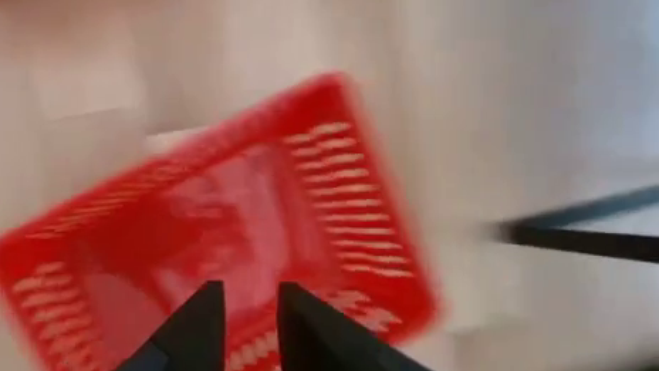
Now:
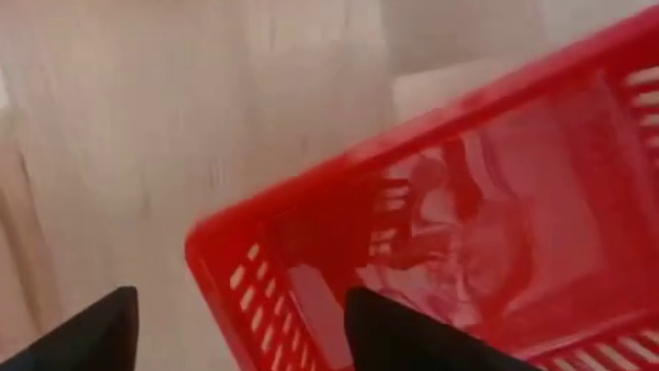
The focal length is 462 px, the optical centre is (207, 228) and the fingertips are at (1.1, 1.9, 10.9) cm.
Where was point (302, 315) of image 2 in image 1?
[90, 311]
